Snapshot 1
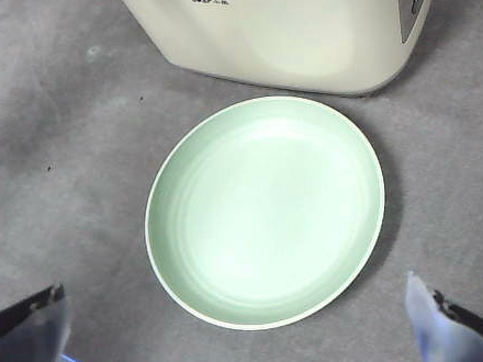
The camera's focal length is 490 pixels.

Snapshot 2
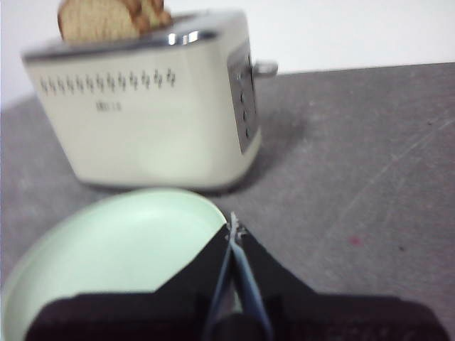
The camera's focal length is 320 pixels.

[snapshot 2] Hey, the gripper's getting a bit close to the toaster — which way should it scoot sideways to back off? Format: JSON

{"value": "right"}

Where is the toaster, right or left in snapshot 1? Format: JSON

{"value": "right"}

